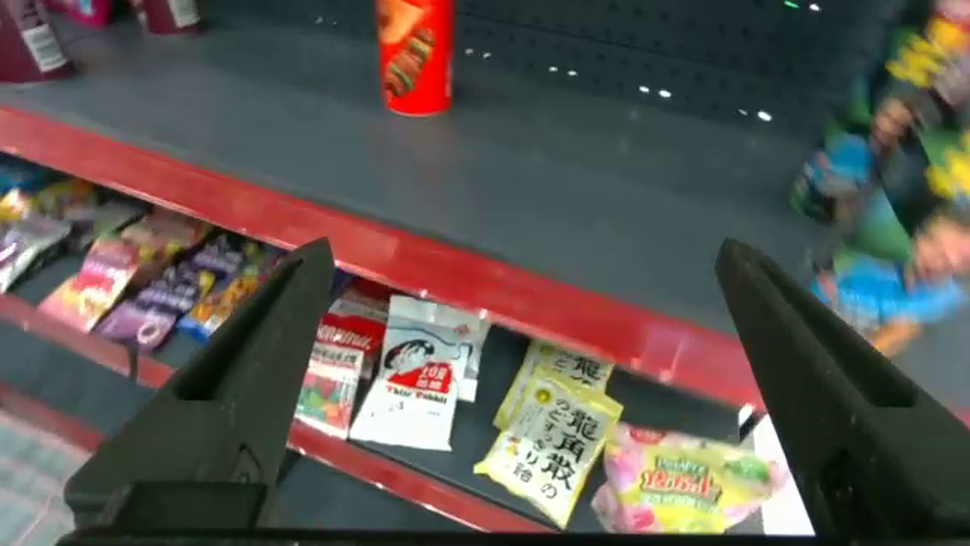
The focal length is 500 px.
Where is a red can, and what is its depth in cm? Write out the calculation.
Pixel: (409, 31)
Opposite edges: (379, 57), (450, 57)
Size in pixels = 450 - 379 = 71 px
Actual size: about 6.2 cm
Distance from the camera = focal length * actual size / size in pixels = 500 * 6.2 / 71 = 43.7 cm
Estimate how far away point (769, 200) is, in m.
0.41
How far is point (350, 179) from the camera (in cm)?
38.6
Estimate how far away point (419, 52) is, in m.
0.42
